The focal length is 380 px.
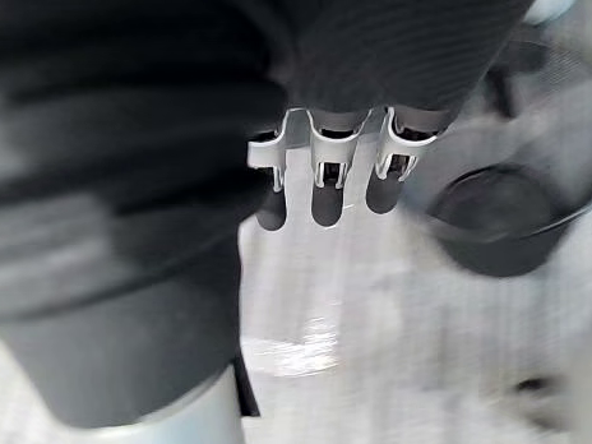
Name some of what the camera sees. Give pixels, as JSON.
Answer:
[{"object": "small mesh bin", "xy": [507, 255]}]

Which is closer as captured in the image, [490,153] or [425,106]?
[425,106]

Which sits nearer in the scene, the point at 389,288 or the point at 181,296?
the point at 181,296

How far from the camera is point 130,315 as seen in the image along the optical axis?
0.175 feet

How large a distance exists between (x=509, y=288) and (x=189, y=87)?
0.58 meters

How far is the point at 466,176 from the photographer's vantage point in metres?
0.57

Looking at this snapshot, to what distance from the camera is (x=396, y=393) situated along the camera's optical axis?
1.789 ft

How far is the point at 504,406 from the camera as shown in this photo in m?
0.49

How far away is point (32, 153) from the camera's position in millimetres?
44

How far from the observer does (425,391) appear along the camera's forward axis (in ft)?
1.74

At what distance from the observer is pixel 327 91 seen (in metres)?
0.08

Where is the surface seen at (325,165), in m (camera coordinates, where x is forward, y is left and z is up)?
(0.148, -0.011, 0.022)

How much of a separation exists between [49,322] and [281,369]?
63.1cm

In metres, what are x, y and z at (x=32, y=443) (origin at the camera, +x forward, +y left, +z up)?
(0.835, 0.580, -0.488)

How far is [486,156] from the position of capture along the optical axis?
1.887 feet

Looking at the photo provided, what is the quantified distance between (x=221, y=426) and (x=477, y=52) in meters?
0.08

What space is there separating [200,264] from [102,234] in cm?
1.5
